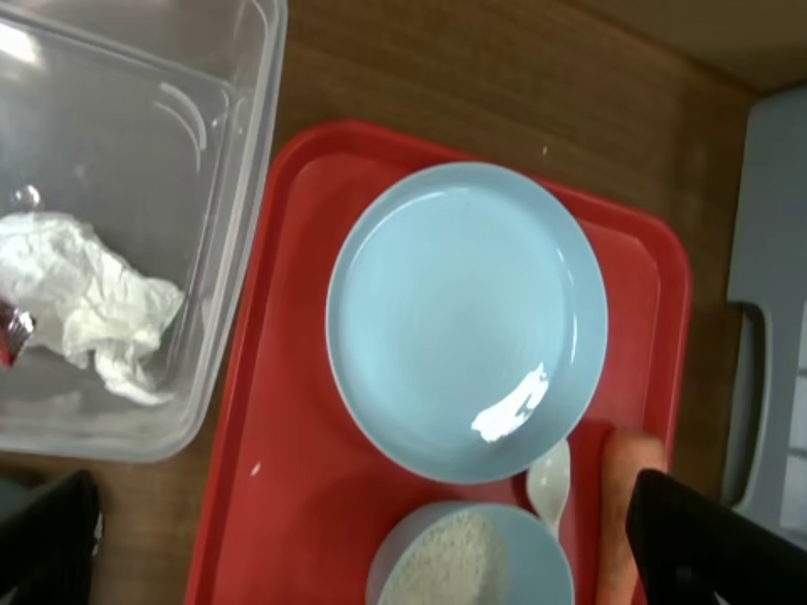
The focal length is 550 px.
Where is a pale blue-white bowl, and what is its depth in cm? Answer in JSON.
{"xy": [466, 303], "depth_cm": 33.4}
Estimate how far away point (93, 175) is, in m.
0.270
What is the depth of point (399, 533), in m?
0.310
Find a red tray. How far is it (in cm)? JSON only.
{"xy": [310, 496], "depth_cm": 30.3}
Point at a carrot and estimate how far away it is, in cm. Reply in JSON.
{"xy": [634, 452], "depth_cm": 33.7}
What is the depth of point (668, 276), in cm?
38.3
